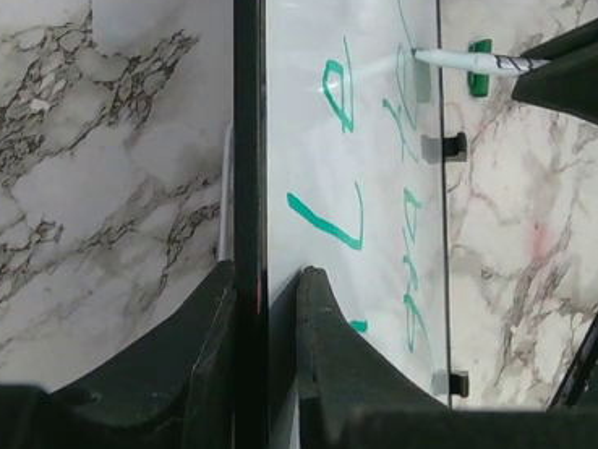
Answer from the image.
Estimate the camera's range to the surface at (x=182, y=159).
A) 32.7 centimeters
B) 22.3 centimeters
Answer:
A
how far past the surface at (x=145, y=247) is the surface at (x=478, y=192), depth-wise
A) 10.1 centimeters
B) 7.2 centimeters
C) 14.2 centimeters
D) 5.2 centimeters
Answer:
C
Estimate the camera's range to the surface at (x=446, y=271).
A) 11.3 centimeters
B) 78.6 centimeters
C) 41.2 centimeters
D) 21.6 centimeters
Answer:
C
Depth estimate for the surface at (x=465, y=360), please.
A) 23.8 centimeters
B) 44.2 centimeters
Answer:
B
Depth reading at the surface at (x=193, y=331)?
A) 15.7 centimeters
B) 10.1 centimeters
C) 24.4 centimeters
Answer:
B
